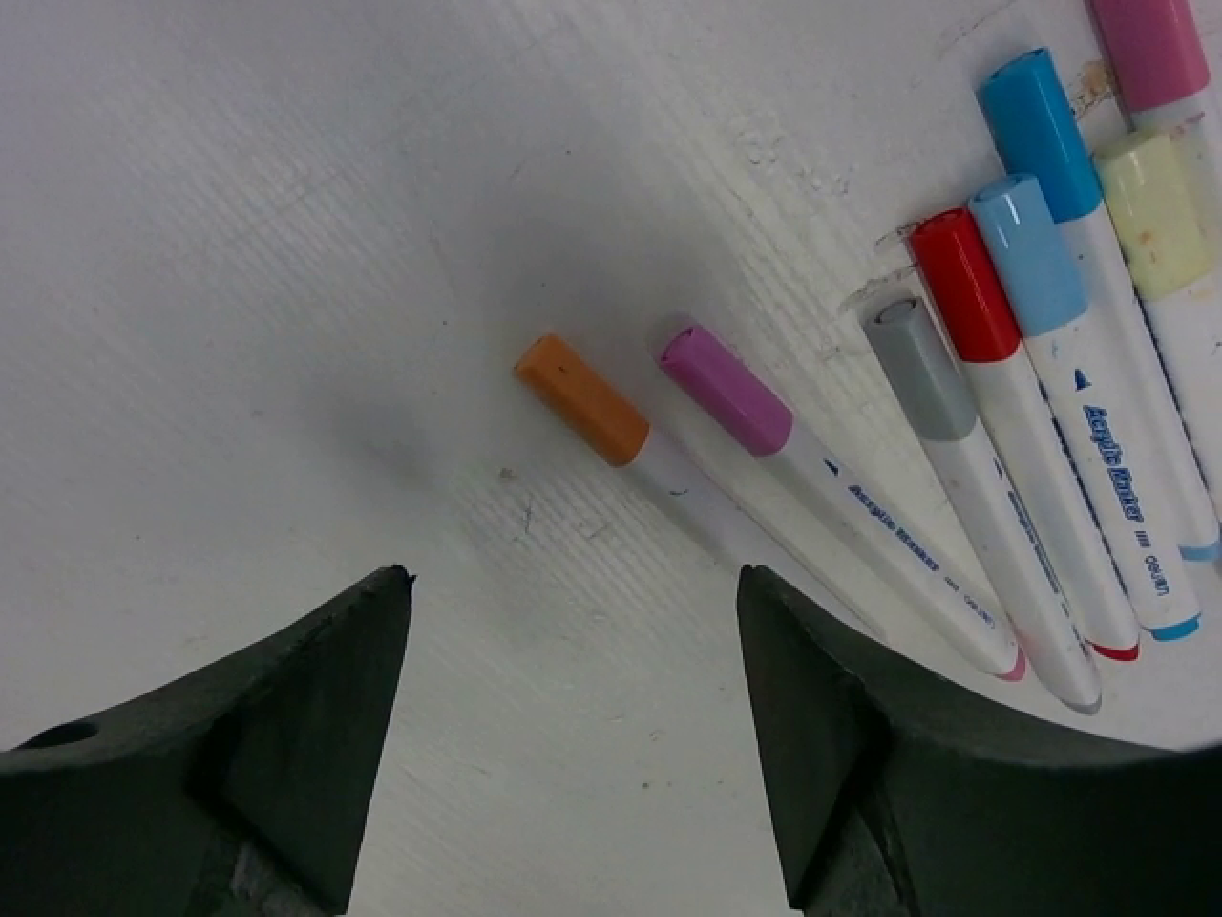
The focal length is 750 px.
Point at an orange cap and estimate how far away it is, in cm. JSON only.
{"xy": [583, 400], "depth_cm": 15.7}
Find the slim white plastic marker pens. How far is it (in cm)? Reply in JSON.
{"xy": [995, 516], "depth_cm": 16.9}
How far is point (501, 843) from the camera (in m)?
0.21
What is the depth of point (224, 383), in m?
0.16
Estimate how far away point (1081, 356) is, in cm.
15.2
